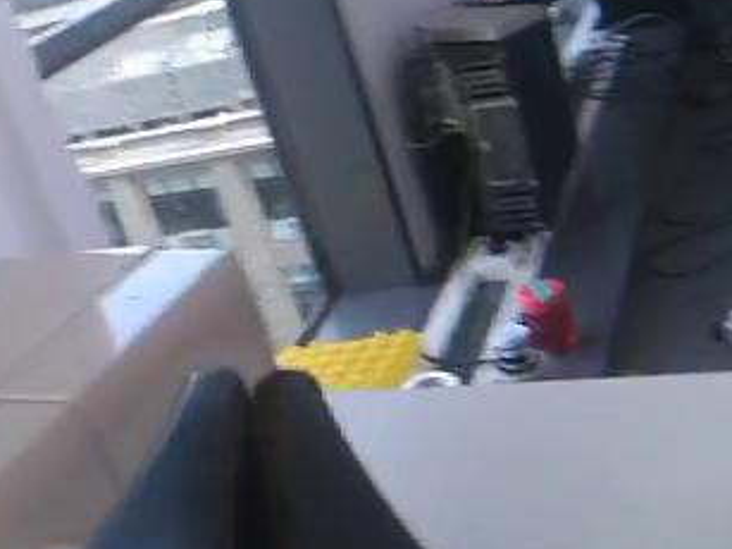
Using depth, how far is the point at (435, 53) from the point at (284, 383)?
1813 millimeters.
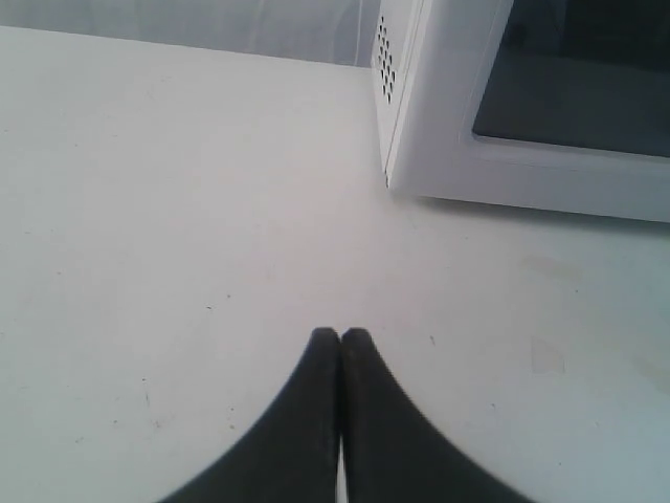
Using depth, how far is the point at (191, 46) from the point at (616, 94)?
569 millimeters.
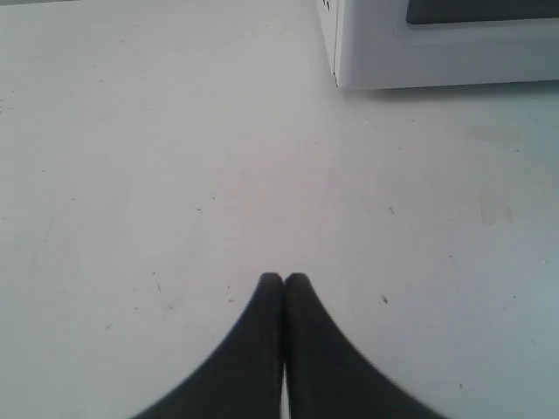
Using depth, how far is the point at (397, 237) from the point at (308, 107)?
176 millimeters.
